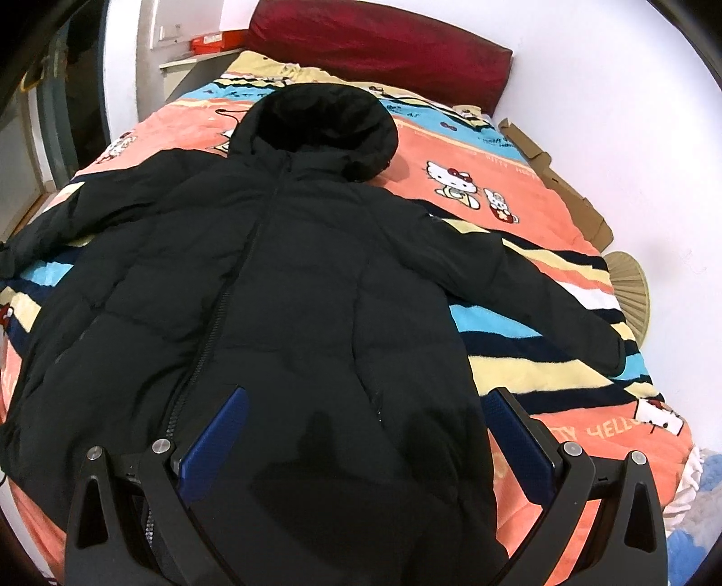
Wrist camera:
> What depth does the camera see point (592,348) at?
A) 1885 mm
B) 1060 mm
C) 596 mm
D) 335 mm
D
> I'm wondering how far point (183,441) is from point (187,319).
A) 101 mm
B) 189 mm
B
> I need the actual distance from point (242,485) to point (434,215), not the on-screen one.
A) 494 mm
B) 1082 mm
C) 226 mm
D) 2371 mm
A
